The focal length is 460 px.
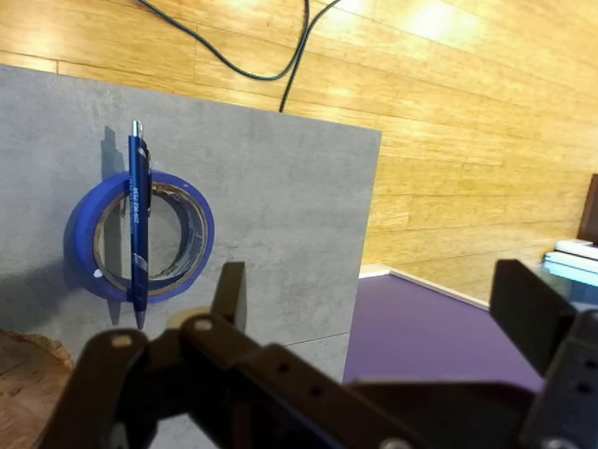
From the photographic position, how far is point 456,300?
1593mm

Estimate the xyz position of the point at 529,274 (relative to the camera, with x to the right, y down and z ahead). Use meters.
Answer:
(0.070, 0.015, 0.142)

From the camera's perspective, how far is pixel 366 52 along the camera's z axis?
4.842 feet

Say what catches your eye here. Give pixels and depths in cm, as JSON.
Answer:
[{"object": "blue tape", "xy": [86, 237], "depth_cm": 29.7}, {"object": "blue pen", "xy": [138, 218], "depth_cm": 30.4}]

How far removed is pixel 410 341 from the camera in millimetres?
1260

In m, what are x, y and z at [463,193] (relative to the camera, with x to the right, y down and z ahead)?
(0.710, -0.137, 2.009)

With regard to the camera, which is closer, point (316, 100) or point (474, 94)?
point (316, 100)

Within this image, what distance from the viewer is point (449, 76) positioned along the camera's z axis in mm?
1764

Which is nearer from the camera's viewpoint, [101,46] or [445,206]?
[101,46]

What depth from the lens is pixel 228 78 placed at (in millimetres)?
1207

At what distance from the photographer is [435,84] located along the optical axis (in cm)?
172.5

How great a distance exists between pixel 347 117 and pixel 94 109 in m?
1.264

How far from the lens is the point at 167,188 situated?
12.66 inches

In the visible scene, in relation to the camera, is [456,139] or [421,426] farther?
[456,139]

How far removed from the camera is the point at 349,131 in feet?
1.457

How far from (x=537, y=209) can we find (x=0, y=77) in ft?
8.699

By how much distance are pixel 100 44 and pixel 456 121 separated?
137.5 cm

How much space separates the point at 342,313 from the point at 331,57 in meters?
1.078
